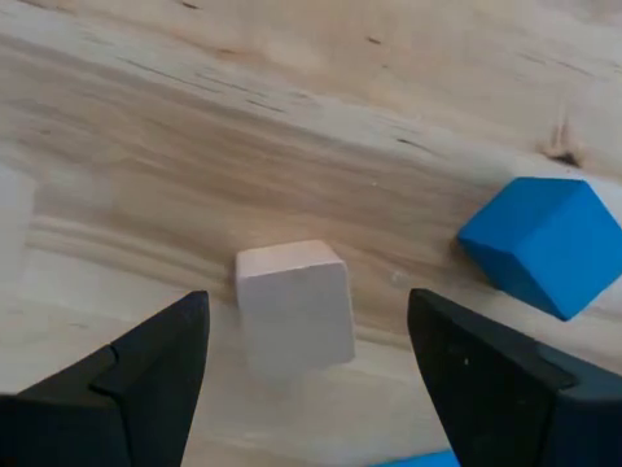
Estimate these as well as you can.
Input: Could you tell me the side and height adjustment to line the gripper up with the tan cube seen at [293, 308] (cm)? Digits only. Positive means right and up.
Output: [-0.5, -0.5]
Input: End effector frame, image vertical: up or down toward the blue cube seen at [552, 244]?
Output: up
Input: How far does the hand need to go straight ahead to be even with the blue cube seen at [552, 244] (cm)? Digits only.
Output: 1.3
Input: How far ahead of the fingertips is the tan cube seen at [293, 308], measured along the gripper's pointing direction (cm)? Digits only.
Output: 0.7
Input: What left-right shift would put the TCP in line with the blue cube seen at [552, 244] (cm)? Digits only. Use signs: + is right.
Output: 6.7
